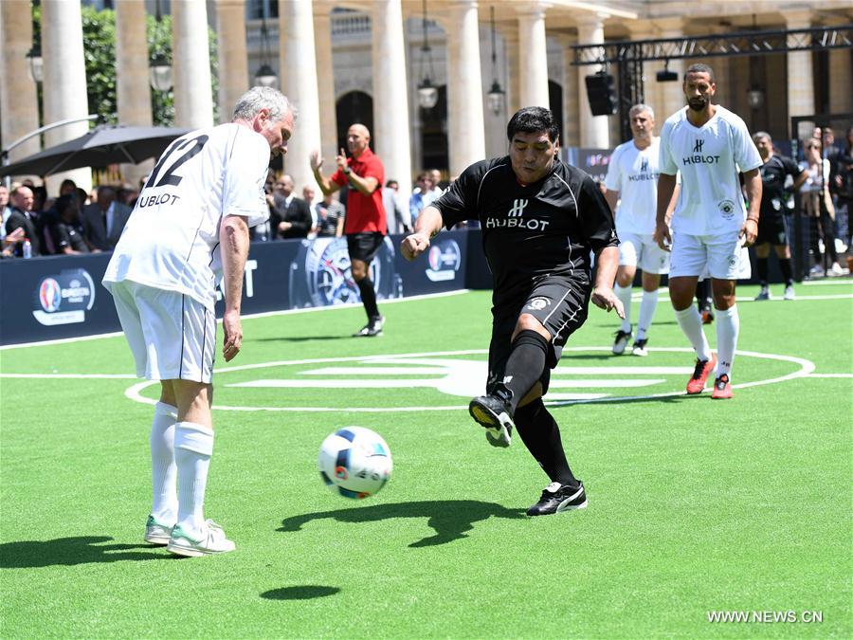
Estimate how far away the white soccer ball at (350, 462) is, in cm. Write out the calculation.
Edge pixels: (317, 461), (393, 461)
True size ≈ 29.4 cm
Apparent size = 393 - 317 = 76 px
Focal length ≈ 1570 px
Depth = focal length * true size / apparent size = 1570 * 29.4 / 76 = 607.3 cm
